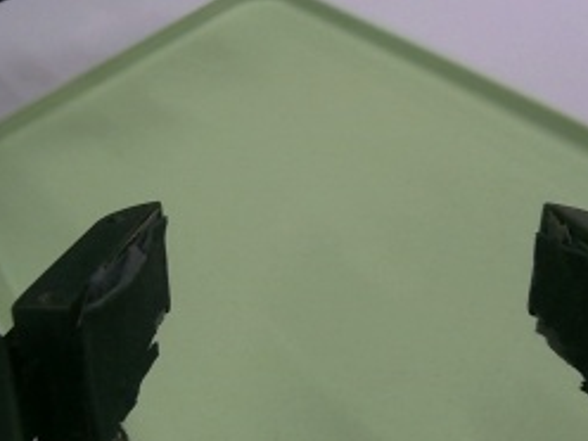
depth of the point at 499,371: 7.7 inches
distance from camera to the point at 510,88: 10.5 inches
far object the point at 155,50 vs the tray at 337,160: The point at 155,50
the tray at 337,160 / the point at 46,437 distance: 8.8 inches
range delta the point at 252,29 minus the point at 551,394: 7.1 inches
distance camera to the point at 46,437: 2.8 inches
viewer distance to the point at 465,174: 10.0 inches
